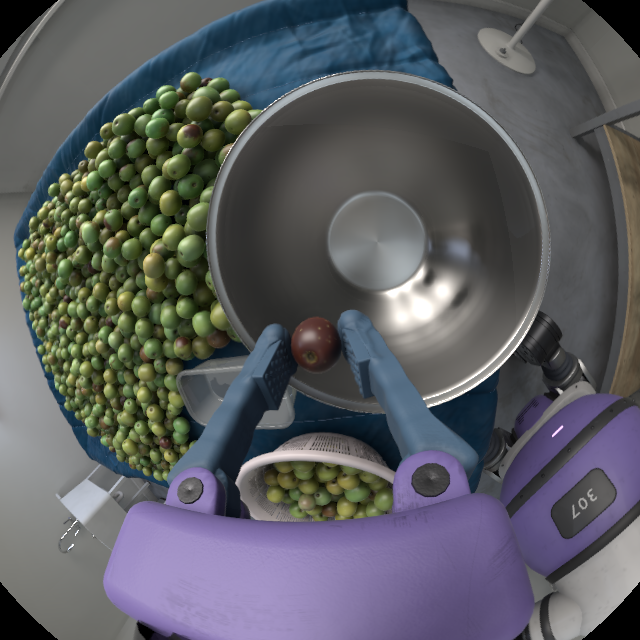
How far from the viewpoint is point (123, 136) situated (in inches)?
8.30

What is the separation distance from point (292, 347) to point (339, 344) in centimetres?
2.3

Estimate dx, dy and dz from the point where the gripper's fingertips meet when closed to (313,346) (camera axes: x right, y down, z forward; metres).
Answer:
(-0.001, 0.001, -0.021)

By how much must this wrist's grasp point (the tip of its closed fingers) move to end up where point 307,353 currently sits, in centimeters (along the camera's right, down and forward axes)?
(-0.4, 0.4, -1.9)

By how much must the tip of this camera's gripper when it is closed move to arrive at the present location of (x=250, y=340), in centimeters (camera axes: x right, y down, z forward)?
(-5.1, 0.4, 4.8)

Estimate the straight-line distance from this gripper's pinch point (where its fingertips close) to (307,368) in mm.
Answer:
20

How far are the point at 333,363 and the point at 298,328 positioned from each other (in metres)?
0.024

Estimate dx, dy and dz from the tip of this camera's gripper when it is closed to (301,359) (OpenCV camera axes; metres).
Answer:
(-0.007, 0.007, -0.017)

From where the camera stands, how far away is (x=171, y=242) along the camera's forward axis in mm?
226

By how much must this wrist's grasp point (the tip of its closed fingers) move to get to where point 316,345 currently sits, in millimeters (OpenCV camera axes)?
(0, 0, -21)

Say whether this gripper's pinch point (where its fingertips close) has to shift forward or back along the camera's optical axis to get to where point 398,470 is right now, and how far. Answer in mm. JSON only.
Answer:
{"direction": "back", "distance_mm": 85}

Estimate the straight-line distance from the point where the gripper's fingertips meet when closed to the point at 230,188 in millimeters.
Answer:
131

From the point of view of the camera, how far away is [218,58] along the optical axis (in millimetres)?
204

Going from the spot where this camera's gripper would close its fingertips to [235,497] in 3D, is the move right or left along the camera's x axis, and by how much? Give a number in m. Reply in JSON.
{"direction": "left", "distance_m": 0.025}

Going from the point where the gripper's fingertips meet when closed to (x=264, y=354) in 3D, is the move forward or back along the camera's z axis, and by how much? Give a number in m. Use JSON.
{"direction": "back", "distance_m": 0.022}

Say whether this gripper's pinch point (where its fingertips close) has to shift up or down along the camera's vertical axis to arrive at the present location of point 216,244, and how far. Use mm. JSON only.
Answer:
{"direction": "up", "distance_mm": 67}

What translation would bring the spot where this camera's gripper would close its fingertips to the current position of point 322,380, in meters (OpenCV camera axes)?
(0.004, 0.037, 0.063)

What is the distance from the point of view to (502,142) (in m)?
0.114

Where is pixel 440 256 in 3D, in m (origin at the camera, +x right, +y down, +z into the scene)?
(0.130, -0.069, 0.242)

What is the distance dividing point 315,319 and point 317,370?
26 millimetres
